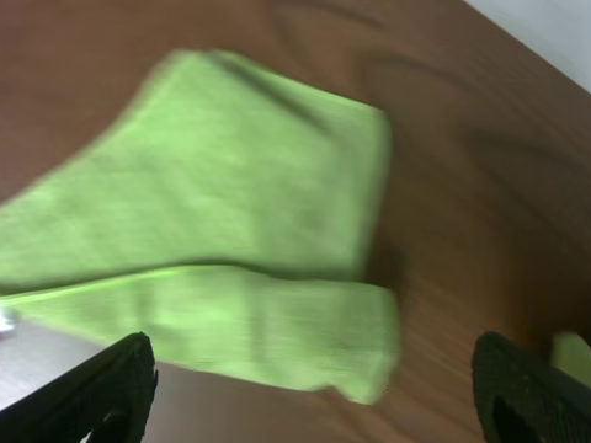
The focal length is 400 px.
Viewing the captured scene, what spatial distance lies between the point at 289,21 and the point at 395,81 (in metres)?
0.096

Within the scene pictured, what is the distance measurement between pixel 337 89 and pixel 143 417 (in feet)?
0.896

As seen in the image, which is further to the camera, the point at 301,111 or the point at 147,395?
the point at 301,111

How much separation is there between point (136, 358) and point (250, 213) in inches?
8.12

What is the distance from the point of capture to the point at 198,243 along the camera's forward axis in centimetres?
28.6

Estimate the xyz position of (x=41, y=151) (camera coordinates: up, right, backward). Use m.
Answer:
(0.048, -0.175, -0.279)

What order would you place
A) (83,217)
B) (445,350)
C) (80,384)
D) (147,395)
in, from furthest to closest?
(445,350)
(83,217)
(147,395)
(80,384)

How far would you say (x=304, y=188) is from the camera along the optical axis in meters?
0.300

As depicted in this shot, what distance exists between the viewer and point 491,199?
319 mm

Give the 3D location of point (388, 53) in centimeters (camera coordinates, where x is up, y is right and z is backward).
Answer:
(13.7, 7.6, -32.0)

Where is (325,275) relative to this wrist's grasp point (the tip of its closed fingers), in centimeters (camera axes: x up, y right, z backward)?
(-0.5, 2.0, -20.0)

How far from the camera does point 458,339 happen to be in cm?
30.3

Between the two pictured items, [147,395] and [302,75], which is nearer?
[147,395]

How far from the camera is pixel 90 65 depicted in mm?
289

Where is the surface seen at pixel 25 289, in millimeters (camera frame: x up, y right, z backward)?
(-45, -179, -269)

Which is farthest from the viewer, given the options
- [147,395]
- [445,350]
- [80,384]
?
[445,350]

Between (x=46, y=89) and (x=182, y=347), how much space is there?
205 mm

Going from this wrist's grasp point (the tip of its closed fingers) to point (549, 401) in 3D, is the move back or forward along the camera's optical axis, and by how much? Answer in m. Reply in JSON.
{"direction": "back", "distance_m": 0.034}

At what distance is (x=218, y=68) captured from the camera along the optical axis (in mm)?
301

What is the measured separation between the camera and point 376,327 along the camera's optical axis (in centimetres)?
29.5

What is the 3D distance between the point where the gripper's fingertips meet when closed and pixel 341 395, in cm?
21.6

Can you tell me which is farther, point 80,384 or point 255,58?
point 255,58

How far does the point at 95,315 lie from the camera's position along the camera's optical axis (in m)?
0.273

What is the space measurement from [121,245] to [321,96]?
18.4cm

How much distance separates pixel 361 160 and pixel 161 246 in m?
0.160

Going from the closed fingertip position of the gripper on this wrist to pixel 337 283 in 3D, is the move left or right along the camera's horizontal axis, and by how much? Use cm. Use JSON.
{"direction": "right", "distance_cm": 2.9}

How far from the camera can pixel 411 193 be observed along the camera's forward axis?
12.22 inches
